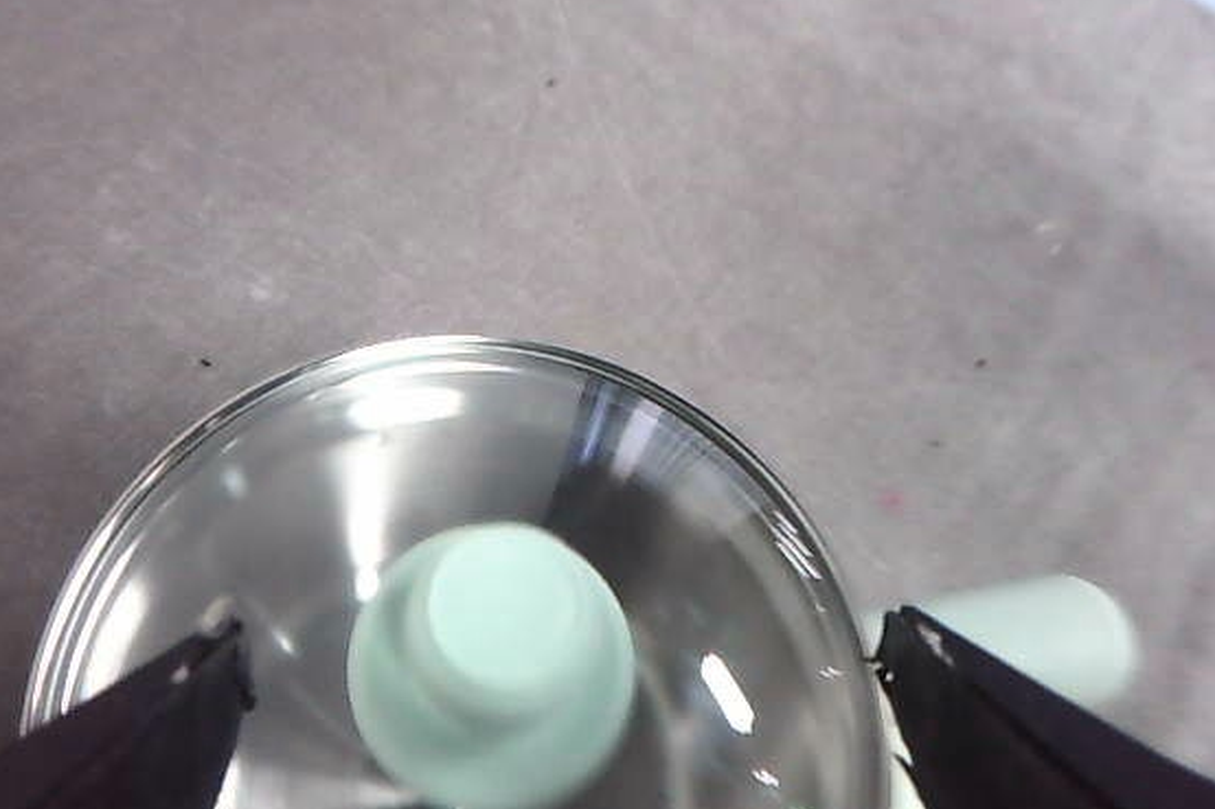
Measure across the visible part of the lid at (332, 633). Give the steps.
Physical span: about 15.5 cm
Opposite edges: (44, 633), (854, 633)
Span in the image = 854 - 44 = 810 px
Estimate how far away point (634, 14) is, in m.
0.535
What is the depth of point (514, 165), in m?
0.462
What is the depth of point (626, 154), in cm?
47.9
